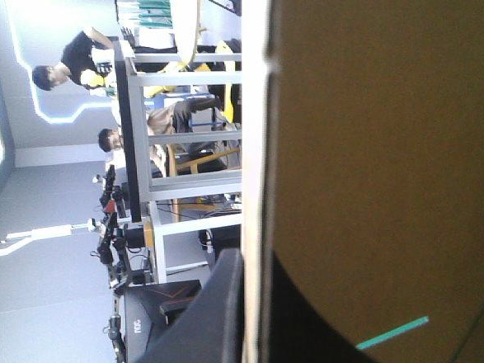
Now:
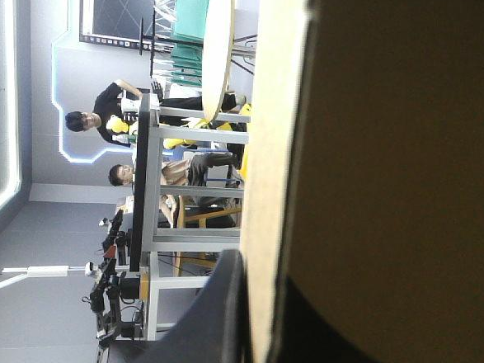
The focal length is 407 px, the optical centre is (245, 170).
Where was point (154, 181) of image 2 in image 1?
[141, 133]
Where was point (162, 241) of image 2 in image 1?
[158, 190]
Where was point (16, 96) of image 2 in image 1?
out of view
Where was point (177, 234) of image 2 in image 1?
[171, 182]
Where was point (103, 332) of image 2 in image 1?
[116, 281]
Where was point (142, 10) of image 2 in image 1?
out of view
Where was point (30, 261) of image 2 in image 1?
[32, 224]
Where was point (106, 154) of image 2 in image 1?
[86, 111]
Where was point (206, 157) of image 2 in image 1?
[188, 103]
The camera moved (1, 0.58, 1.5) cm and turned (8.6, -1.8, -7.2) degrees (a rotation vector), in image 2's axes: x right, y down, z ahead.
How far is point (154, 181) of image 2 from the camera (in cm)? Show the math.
Same point in image 1: (141, 133)
Lens distortion: small
Corrected for the turn = (141, 133) rotated by (-8.6, 1.8, 7.2) degrees = (157, 182)
Shift in x = 157 - 154 = 3 px, too small to triangulate
Depth ≈ 173.9 cm
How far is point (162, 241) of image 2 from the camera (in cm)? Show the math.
Same point in image 1: (158, 190)
Lens distortion: small
Corrected for the turn = (158, 190) rotated by (-8.6, 1.8, 7.2) degrees = (164, 241)
Shift in x = 164 - 162 = 2 px, too small to triangulate
Depth ≈ 192.9 cm
